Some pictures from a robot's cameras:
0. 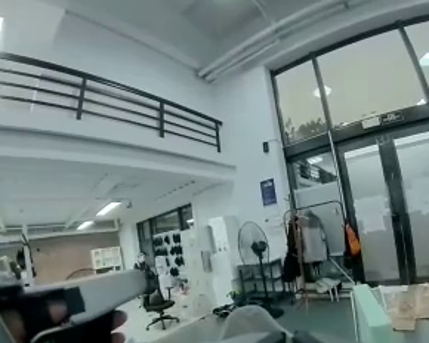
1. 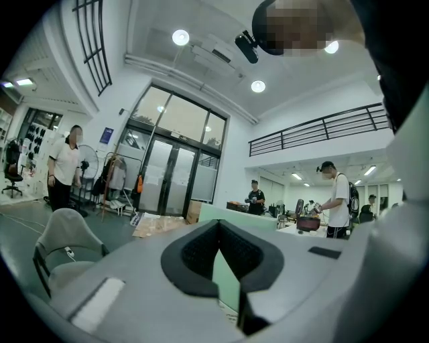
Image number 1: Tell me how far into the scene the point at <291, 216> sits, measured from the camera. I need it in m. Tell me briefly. Maybe 4.65 m.
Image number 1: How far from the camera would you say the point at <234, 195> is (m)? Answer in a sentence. The point at <234, 195> sits about 3.72 m away.
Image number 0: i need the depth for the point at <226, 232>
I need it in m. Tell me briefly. Depth: 3.76 m.
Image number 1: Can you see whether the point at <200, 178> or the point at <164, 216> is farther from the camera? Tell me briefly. Farther: the point at <200, 178>
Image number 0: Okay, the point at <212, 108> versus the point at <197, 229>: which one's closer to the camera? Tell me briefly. The point at <197, 229>, it seems.
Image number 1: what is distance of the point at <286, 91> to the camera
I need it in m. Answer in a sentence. I'd estimate 2.80 m.
